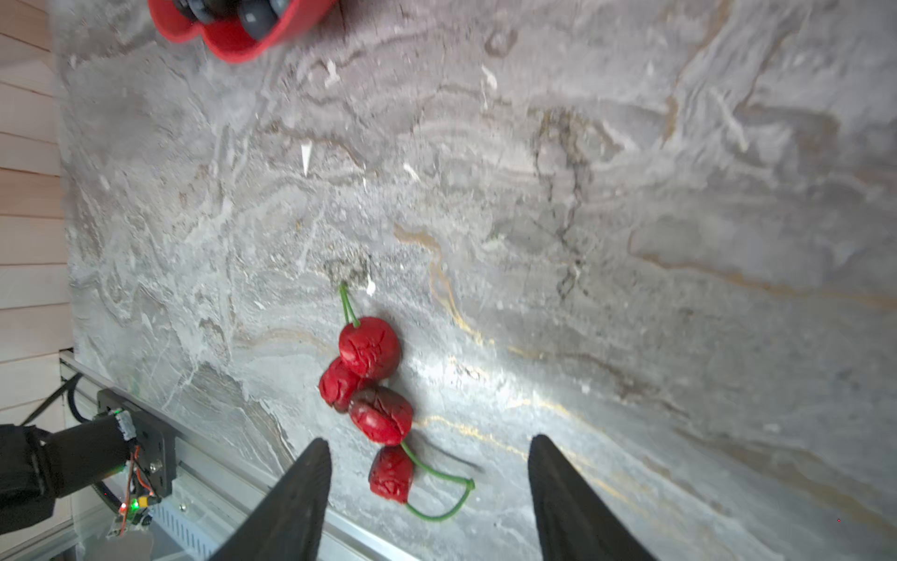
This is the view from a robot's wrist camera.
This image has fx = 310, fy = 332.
Operator: Say how far the tool tip is from the green stem at 344,289. Round it. Tell me briefly.
Robot: Looks like 0.12m.
